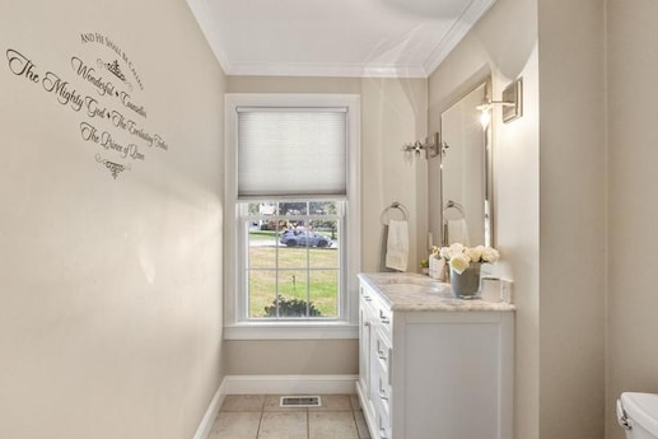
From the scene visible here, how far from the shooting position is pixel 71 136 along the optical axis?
3.27 feet

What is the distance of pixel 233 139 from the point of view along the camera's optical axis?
9.95 feet

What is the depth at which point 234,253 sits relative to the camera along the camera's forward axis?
304 centimetres

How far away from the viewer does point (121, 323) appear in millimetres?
1286

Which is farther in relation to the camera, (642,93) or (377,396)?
(377,396)

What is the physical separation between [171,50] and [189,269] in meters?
1.09

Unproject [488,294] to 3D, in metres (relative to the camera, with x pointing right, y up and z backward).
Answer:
(0.77, -0.37, -1.97)

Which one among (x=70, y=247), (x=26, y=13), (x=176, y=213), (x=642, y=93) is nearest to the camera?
(x=26, y=13)

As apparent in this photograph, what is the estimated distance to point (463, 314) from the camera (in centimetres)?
191

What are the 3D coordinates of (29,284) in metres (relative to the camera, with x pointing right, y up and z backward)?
(-0.66, -0.14, -0.83)

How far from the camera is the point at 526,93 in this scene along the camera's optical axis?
6.00 ft

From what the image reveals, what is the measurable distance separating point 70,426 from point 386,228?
2.46m

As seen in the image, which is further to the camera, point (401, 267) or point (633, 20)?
point (401, 267)

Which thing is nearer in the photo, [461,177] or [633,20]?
[633,20]

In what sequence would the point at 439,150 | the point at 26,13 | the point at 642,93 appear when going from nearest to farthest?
the point at 26,13, the point at 642,93, the point at 439,150

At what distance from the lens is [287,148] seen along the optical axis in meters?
3.10

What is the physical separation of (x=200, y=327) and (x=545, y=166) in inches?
77.7

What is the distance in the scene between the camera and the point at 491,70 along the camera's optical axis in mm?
2141

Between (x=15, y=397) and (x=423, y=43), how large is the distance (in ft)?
9.34

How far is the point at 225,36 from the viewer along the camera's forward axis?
256 cm

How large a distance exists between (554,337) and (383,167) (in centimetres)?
177

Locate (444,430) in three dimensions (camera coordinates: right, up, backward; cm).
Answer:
(55, -101, -191)

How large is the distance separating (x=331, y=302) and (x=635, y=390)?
2.00m
